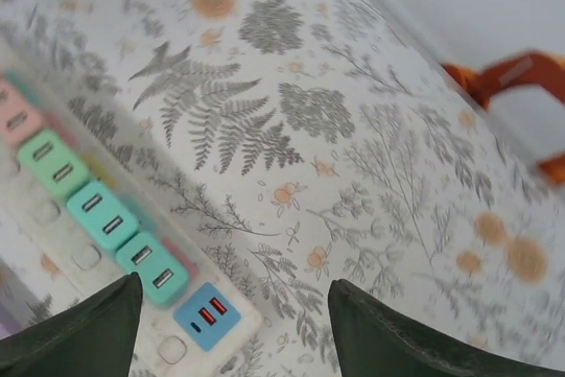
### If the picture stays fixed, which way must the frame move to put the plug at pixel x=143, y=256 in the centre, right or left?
left

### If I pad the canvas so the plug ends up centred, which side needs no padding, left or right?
right

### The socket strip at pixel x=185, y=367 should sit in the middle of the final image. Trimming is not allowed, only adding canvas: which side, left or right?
left

